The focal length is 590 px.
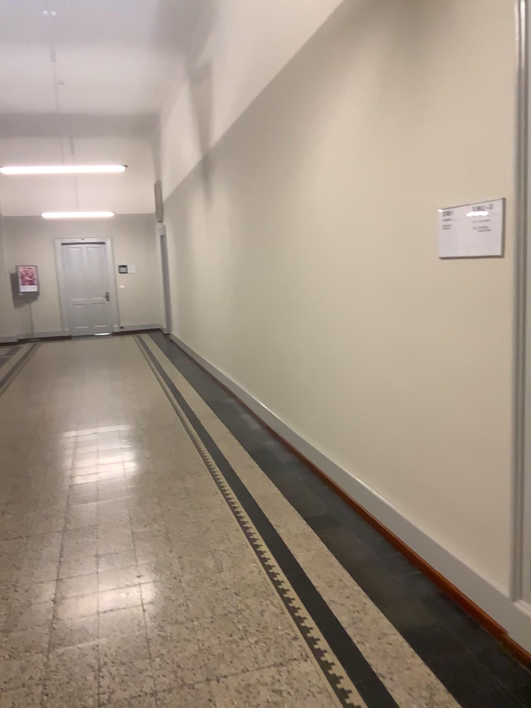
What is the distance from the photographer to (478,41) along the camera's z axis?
2229 millimetres

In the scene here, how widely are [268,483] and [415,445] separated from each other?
1.47 meters

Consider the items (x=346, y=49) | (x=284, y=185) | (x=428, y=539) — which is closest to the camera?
(x=428, y=539)

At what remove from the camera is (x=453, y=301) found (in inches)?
100

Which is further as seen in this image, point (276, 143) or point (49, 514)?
point (276, 143)

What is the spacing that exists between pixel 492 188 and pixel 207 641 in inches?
84.3

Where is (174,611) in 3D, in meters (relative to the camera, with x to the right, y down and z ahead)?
(-0.41, 1.20, 2.64)

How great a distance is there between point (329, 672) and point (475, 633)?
65 cm

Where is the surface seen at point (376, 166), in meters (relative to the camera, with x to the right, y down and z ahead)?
(0.60, -0.96, 3.13)

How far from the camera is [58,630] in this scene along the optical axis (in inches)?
99.9

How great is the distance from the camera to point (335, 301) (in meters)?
3.79

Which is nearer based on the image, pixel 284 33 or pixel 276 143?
pixel 284 33

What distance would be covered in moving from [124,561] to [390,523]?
1455 mm

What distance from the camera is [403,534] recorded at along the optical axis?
121 inches

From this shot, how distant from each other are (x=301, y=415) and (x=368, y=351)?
4.35ft

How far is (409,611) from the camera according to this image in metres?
2.56

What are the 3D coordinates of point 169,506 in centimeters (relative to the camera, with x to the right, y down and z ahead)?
(-63, 105, 384)

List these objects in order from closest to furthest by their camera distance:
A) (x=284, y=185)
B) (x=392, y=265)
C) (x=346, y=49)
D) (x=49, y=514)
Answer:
(x=392, y=265) → (x=346, y=49) → (x=49, y=514) → (x=284, y=185)

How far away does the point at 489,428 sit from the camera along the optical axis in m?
2.36

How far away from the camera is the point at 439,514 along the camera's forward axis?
2.77 metres

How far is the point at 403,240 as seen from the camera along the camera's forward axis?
9.55 feet

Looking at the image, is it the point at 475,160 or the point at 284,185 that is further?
the point at 284,185

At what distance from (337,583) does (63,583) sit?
1357mm
